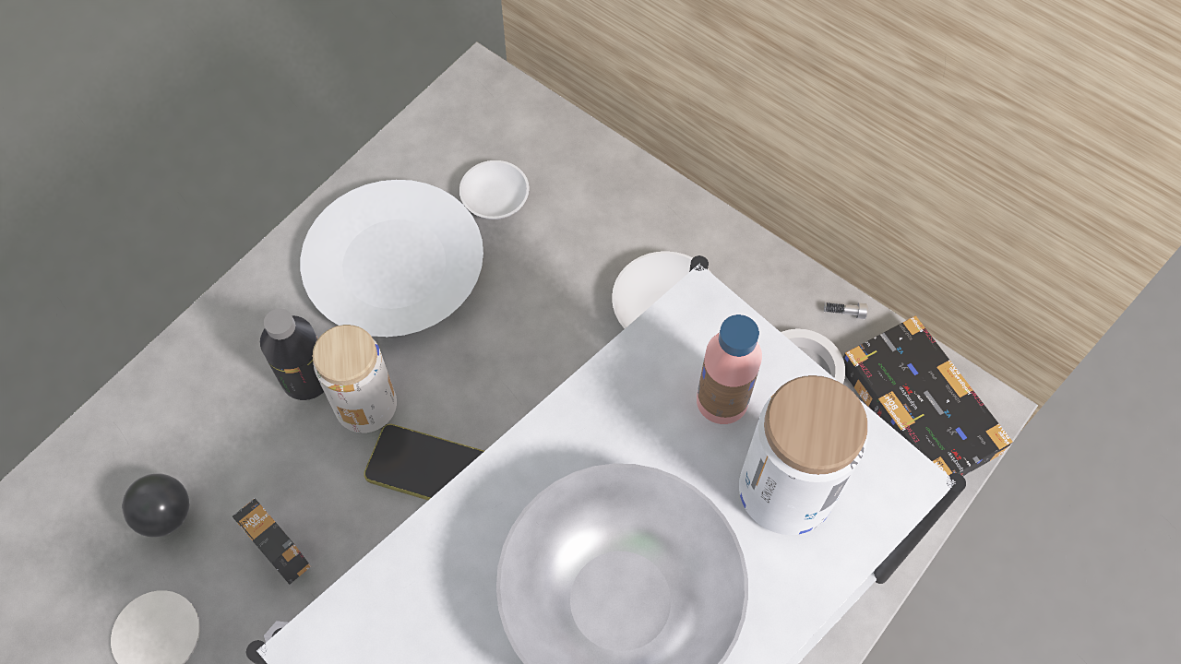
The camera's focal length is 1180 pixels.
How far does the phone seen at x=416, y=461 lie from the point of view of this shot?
It's about 1.30 m away.
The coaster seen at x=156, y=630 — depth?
Around 1.22 m.
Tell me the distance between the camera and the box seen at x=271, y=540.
The box seen at x=271, y=540 sits about 1.18 m away.
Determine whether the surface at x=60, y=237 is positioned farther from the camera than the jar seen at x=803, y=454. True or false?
True
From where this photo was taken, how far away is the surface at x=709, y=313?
1.06 m from the camera.
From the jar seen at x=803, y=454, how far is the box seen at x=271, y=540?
roughly 0.59 m
